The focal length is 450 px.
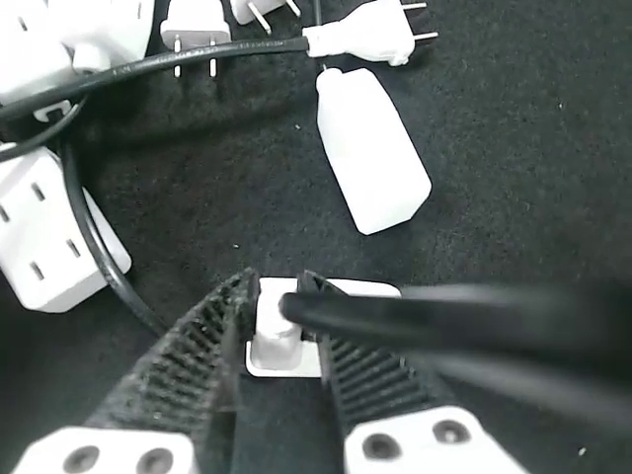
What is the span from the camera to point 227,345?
101 millimetres

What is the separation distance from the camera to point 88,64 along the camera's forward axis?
5.55 inches

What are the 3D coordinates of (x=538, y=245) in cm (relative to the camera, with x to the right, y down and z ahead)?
(8.1, 0.5, 15.9)

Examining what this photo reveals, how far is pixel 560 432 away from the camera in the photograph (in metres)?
0.15

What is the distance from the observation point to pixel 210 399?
0.09m

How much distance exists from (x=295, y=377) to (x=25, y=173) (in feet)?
0.34

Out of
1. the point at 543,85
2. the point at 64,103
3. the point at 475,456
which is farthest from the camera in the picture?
the point at 543,85

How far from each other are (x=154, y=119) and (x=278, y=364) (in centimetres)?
9.3

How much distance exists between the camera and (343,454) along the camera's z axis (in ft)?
0.25

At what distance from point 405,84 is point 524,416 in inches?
4.82

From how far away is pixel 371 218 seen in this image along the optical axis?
14.2 cm

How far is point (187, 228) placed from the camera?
0.15 meters

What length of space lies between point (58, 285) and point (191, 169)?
0.05 metres

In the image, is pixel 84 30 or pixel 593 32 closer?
pixel 84 30

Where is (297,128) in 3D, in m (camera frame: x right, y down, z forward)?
(-0.004, -0.036, 0.157)

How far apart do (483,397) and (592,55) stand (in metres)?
0.13

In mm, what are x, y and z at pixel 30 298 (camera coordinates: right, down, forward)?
(-80, 20, 129)

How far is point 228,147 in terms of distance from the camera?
0.15 metres

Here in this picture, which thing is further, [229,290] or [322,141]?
[322,141]

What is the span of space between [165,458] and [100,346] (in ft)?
0.28

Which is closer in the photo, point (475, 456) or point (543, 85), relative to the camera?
point (475, 456)

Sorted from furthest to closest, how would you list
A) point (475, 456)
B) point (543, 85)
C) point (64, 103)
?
1. point (543, 85)
2. point (64, 103)
3. point (475, 456)

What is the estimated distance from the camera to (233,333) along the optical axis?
0.11m
